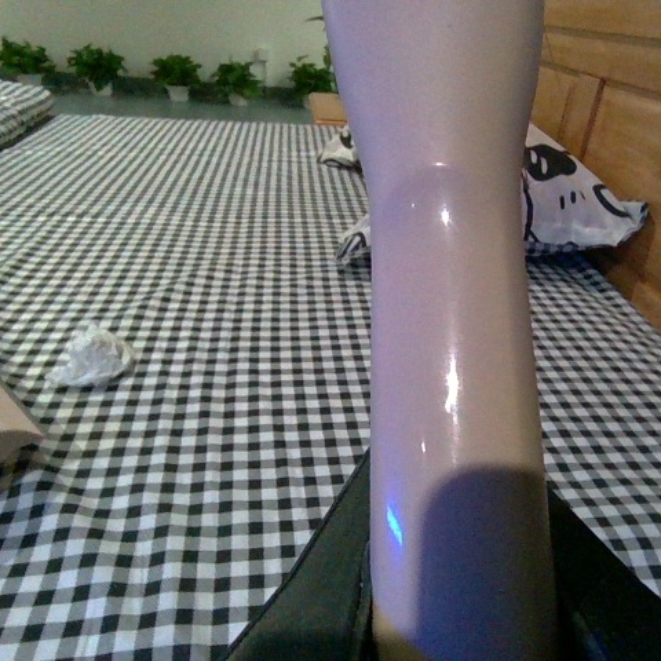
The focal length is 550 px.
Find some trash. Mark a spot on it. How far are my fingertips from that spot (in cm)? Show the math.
Where the fingertips would meet: pixel (434, 459), depth ~ 10.0 cm
Trash: pixel (98, 357), depth ~ 50.1 cm
Forward = object depth - fingertip depth = 50.1 - 10.0 = 40.1 cm
Right of the fingertips ~ -27.7 cm
Down from the fingertips ~ -0.3 cm
Straight-line distance = sqrt(forward**2 + right**2 + down**2) = sqrt(40.1**2 + (-27.7)**2 + (-0.3)**2) = 48.7 cm
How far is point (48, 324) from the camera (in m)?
0.575
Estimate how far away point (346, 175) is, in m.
1.144
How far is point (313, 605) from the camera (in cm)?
6.2
